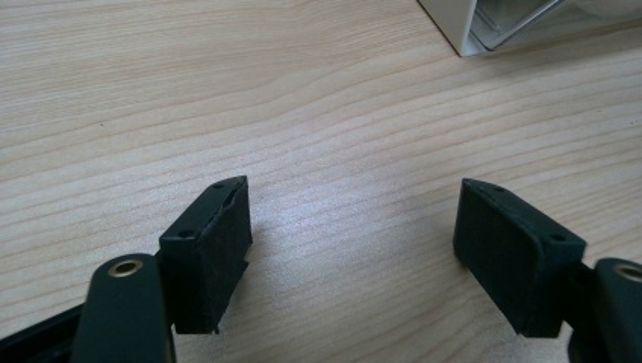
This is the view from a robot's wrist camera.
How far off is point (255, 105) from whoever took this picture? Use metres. 0.136
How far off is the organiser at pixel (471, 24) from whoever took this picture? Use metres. 0.147
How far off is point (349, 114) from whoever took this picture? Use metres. 0.134
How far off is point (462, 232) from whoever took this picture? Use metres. 0.091
